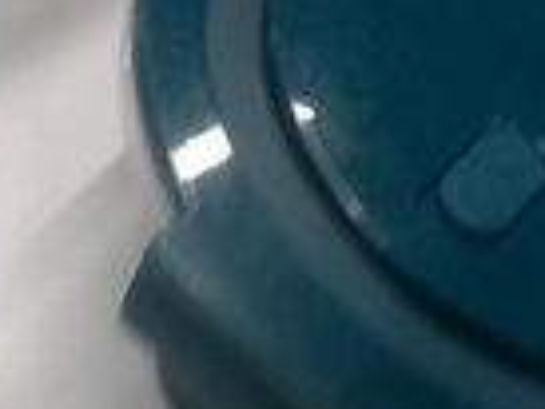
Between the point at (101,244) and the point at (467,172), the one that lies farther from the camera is the point at (101,244).
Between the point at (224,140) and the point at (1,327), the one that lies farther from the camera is the point at (1,327).
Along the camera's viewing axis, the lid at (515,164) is 5.1in out.
